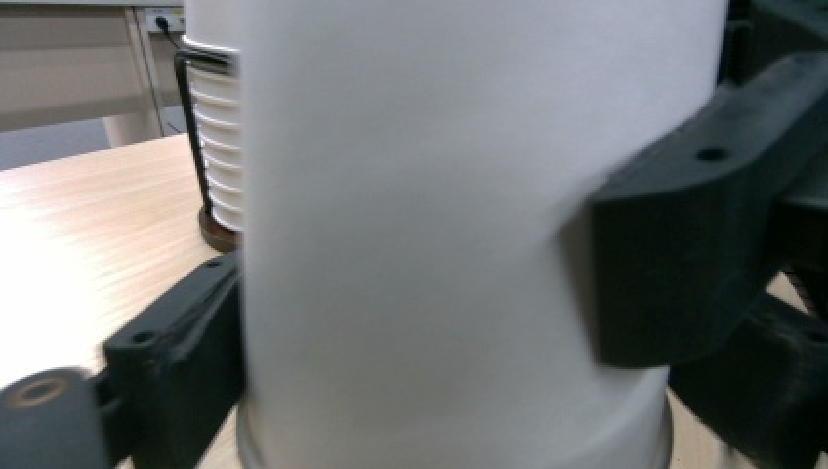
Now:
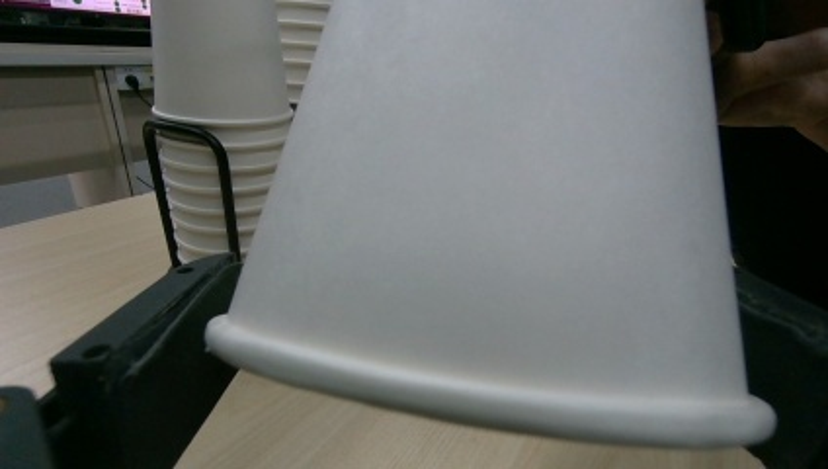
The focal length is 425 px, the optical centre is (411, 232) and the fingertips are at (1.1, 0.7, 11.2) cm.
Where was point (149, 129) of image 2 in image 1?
[180, 60]
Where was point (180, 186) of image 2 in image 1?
[212, 122]
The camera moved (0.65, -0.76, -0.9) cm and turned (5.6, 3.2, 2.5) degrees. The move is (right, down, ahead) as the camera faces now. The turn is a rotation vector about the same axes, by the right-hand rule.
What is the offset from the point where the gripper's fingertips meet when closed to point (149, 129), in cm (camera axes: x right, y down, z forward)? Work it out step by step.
Same point in image 1: (180, 60)
Lens distortion: small, but the shift is too small to rely on once the turn is undone
Depth ~ 24.6 cm
Right of the camera ~ -15.4 cm
Down from the camera ~ -6.0 cm
From the fingertips = (right, down, depth) - fingertips = (-15.4, -6.0, 24.6) - (1.1, 0.7, 11.2) = (-16.5, -6.7, 13.4) cm
Between the fingers? no
